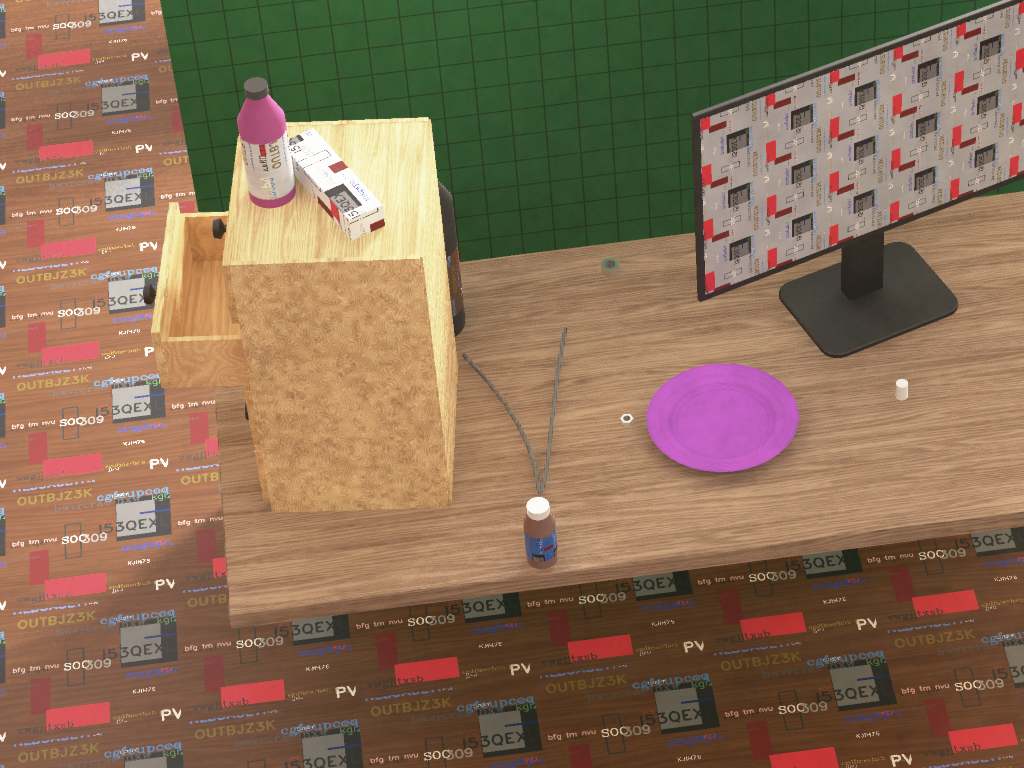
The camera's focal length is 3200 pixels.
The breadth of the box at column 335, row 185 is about 0.2 ft.
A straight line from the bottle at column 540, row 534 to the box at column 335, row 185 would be 1.8 ft long.
